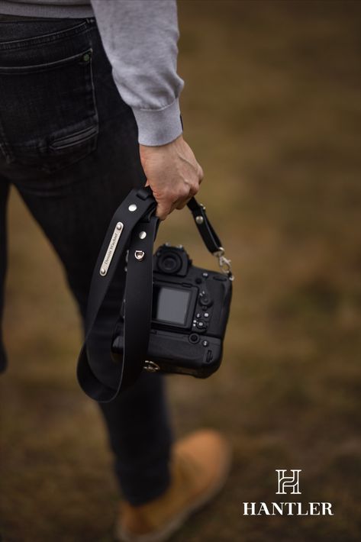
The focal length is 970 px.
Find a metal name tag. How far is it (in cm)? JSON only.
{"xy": [111, 249], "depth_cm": 114.0}
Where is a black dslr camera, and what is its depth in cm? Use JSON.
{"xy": [183, 317], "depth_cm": 119.7}
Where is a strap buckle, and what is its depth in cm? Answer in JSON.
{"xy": [224, 262], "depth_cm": 125.2}
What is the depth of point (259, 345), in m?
1.877
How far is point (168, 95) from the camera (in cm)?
107.1
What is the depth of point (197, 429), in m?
1.715
